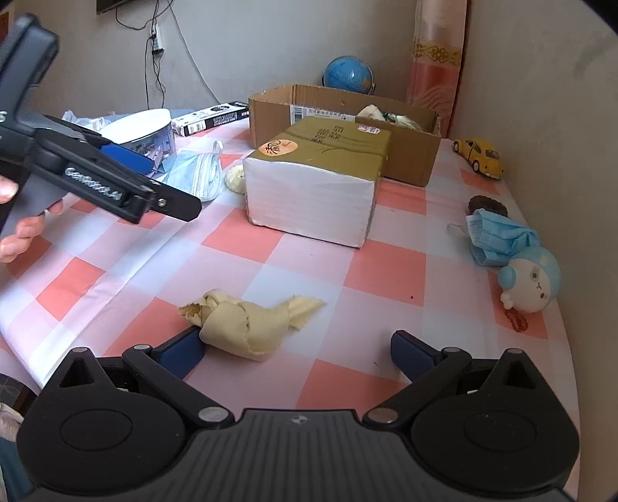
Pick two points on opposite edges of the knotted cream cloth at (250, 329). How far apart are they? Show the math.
True size ≈ 2.7 cm
Endpoints: (248, 359), (252, 302)
Apparent size = sqrt((252 - 248)^2 + (359 - 302)^2) = 57 px
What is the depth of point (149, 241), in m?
0.214
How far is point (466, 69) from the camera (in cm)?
58.2
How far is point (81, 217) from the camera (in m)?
0.246
